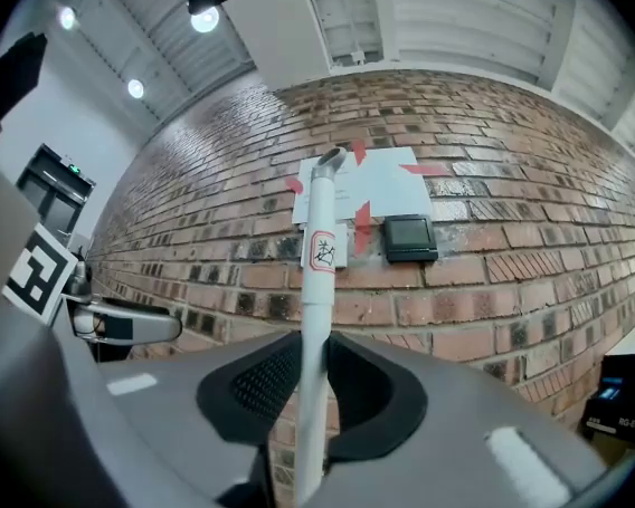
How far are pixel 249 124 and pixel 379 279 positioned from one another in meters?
0.881

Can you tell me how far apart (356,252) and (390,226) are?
0.261ft

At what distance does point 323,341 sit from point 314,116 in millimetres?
702

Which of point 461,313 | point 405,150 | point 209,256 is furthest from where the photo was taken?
point 209,256

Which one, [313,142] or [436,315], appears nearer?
[436,315]

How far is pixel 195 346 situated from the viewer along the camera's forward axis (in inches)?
12.82

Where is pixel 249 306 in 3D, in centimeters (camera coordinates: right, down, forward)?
(-13.8, 10.8, 32.4)

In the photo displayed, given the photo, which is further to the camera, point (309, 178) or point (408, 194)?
point (309, 178)

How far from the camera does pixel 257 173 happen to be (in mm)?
473

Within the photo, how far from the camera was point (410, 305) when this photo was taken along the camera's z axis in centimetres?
24.6

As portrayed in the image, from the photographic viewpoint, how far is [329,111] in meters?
0.512

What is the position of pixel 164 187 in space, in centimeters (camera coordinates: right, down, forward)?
(-88.0, -38.4, 73.4)

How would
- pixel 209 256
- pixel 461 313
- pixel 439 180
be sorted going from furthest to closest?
pixel 209 256 > pixel 439 180 > pixel 461 313

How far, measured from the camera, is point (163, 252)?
1.620 feet

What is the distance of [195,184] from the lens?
59.1 centimetres

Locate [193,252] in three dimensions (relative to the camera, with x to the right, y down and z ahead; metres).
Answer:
(-0.366, -0.002, 0.435)

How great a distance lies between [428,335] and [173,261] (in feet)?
2.267

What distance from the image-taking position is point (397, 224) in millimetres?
285

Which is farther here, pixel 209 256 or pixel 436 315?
pixel 209 256

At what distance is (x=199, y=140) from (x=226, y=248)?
3.284 ft

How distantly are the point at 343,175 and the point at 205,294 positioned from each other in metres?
0.445

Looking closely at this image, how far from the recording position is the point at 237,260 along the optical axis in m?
0.373

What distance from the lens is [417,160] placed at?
1.104ft
